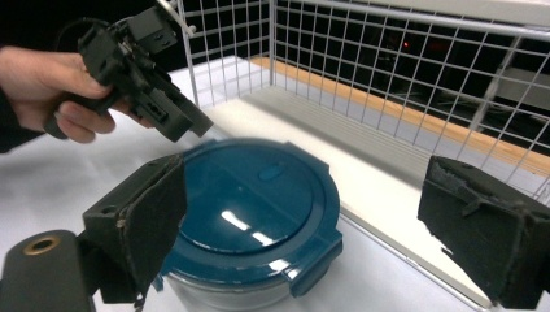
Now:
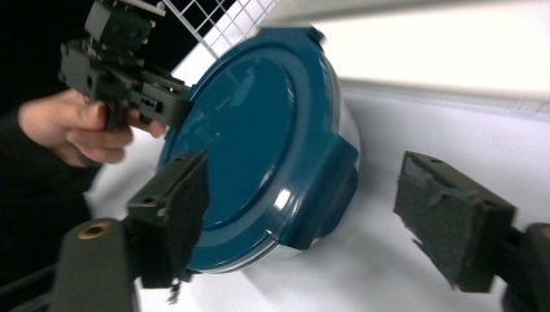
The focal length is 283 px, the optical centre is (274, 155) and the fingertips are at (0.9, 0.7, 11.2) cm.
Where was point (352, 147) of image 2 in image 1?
[341, 247]
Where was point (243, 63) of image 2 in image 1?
[274, 155]
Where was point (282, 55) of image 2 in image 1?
[308, 173]
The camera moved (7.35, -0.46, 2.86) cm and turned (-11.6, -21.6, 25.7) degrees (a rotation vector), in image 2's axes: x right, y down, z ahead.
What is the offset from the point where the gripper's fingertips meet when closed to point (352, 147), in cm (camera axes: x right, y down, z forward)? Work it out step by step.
Match in image 1: (341, 247)
Lens distortion: small
Corrected for the turn = (341, 247) rotated by (11.6, 21.6, -25.7) degrees = (492, 130)
Shift in x = 492 - 352 = 140 px
Pixels from centre = 492 - 274 = 218 px
Depth = (focal length · move right - pixels from centre · move ahead) / shift = (283 · 7.35 - 218 · 2.86) / 140 = (2080.05 - 623.48) / 140 = 1456.57 / 140 = 10.4 cm
Right of the camera = (x - centre x) · depth / focal length = (352 - 274) · 10.4 / 283 = 2.9 cm
Down from the camera = (y - centre y) · depth / focal length = (147 - 155) · 10.4 / 283 = -0.3 cm
Offset = (right, down, depth) - fingertips = (2.9, -0.3, 10.4) - (0.9, 0.7, 11.2) = (2.0, -1.0, -0.8) cm
Between the fingers? maybe
